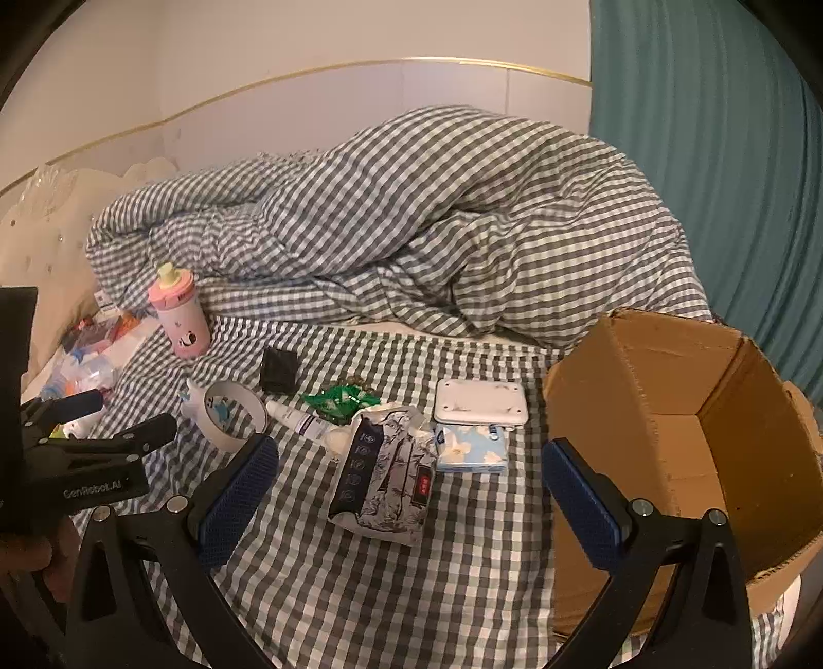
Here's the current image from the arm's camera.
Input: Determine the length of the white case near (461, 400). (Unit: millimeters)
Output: 108
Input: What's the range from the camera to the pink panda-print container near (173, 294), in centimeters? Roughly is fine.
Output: 38
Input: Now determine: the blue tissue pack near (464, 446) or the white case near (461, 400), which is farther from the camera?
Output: white case
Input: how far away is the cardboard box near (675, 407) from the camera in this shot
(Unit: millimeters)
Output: 313
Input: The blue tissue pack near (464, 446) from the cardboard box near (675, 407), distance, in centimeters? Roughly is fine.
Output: 30
